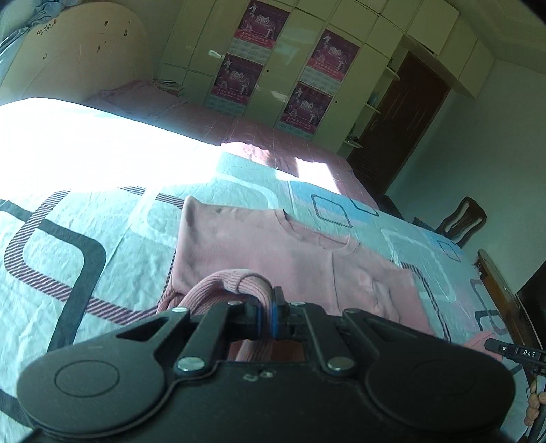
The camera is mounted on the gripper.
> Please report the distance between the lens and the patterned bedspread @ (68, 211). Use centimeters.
29.6 cm
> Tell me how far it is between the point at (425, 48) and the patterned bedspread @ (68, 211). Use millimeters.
3219 mm
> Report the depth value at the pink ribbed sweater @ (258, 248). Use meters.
0.413 m
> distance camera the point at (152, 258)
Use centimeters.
31.9 cm
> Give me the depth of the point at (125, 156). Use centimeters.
45.9 cm
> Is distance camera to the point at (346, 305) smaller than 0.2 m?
no
